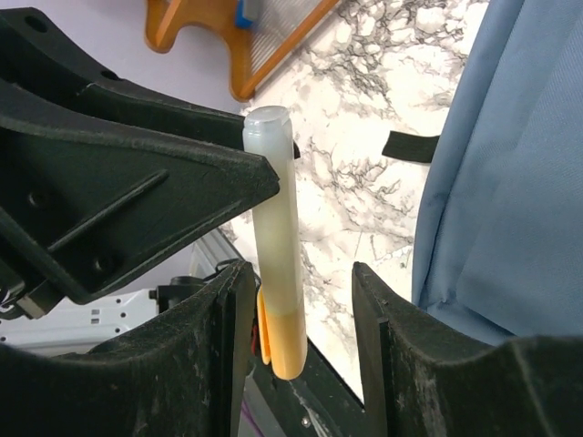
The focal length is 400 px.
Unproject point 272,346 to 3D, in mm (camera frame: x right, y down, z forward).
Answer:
(-8, 54, 168)

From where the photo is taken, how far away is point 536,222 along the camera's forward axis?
0.583ft

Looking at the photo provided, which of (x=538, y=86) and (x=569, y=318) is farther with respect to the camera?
(x=538, y=86)

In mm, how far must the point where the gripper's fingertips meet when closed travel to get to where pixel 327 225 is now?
318

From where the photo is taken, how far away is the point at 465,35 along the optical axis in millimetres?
326

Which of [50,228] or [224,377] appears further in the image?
[50,228]

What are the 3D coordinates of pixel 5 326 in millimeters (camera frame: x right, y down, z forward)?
(-297, 112, 425)

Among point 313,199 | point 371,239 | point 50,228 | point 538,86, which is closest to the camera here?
point 50,228

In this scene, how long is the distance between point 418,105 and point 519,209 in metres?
0.205

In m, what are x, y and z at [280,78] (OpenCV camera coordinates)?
(-0.016, -0.210, 0.597)

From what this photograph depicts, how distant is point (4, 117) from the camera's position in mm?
117

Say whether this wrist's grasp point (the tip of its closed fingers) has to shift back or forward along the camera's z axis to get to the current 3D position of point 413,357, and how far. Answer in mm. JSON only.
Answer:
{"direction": "back", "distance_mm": 90}

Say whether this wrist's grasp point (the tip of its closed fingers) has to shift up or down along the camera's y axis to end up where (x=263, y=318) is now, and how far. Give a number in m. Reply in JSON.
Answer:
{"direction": "down", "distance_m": 0.022}

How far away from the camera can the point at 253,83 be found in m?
0.616

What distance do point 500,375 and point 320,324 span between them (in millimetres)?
437

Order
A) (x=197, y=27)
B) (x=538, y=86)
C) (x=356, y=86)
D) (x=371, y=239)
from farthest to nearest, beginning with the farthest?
1. (x=197, y=27)
2. (x=356, y=86)
3. (x=371, y=239)
4. (x=538, y=86)

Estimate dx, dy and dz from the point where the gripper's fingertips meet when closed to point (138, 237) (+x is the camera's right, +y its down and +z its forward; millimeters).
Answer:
(-58, -13, -6)

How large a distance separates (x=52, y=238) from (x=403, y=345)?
122 millimetres

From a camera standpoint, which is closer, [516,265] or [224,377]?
[224,377]

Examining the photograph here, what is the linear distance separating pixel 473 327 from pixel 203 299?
16.8 centimetres

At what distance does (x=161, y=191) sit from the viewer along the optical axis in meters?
0.133

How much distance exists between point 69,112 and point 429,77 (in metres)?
0.315

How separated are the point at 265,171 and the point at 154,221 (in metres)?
0.045

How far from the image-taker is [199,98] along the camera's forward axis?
0.729 m

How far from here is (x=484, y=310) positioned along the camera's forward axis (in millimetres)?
200

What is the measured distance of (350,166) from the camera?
0.439 m

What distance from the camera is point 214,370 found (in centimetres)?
9.4
